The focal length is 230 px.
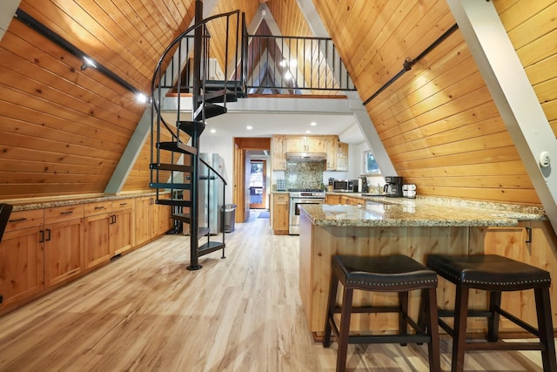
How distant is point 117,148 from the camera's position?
128 inches

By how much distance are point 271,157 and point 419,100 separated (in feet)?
11.4

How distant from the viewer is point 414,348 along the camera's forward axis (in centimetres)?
160

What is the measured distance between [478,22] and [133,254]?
173 inches

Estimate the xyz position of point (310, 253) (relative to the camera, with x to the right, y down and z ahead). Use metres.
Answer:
(0.22, 0.47, 1.65)

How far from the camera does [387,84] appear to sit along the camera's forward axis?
8.33ft

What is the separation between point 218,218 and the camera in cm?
493

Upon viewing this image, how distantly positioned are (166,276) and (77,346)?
1.14 m

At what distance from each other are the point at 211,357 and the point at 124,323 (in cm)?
84

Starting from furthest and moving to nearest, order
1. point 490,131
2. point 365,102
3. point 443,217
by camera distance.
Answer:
point 365,102
point 490,131
point 443,217

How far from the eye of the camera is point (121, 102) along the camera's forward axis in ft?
9.21

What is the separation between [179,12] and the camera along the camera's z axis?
9.63 ft

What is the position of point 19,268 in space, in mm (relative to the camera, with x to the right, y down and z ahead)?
(-2165, 691, 1962)

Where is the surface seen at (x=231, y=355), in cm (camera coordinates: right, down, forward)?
(-30, 108, 150)

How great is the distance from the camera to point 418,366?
4.73 ft

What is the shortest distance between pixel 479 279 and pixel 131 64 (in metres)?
3.59

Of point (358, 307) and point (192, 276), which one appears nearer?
point (358, 307)

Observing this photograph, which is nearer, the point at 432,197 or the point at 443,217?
the point at 443,217

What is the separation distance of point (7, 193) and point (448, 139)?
4276mm

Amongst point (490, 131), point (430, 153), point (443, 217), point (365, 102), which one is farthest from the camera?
point (365, 102)

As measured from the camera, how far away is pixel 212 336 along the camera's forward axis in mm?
1681

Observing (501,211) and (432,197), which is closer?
(501,211)

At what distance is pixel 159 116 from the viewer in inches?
97.1
